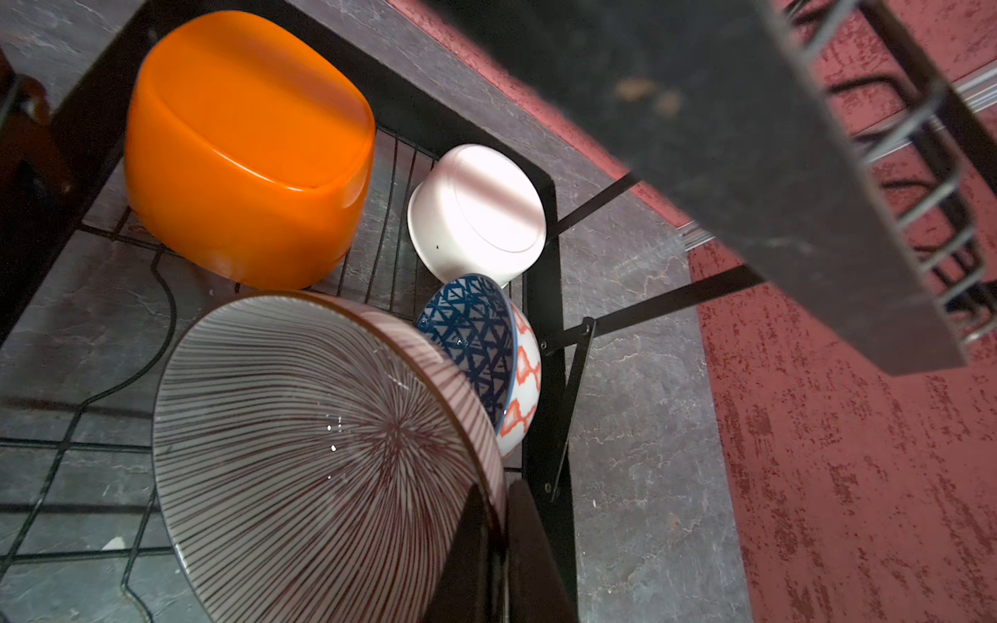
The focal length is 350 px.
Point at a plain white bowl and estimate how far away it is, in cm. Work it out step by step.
Location: (475, 208)
Edges: (427, 177), (528, 267)
Size in pixels = sqrt((528 - 427)^2 + (267 - 177)^2) = 135 px
Physical size ≈ 9.6 cm
Distance = focal length * physical size / size in pixels = 350 * 9.6 / 135 = 24.9 cm
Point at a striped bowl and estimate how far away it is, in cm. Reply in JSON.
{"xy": [323, 433], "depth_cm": 13.5}
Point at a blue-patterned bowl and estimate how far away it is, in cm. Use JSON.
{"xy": [465, 321], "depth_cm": 25.0}
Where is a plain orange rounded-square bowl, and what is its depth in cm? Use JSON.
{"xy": [251, 135], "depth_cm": 14.8}
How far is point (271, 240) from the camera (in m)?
0.167
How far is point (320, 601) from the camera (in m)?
0.121
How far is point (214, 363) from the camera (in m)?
0.108
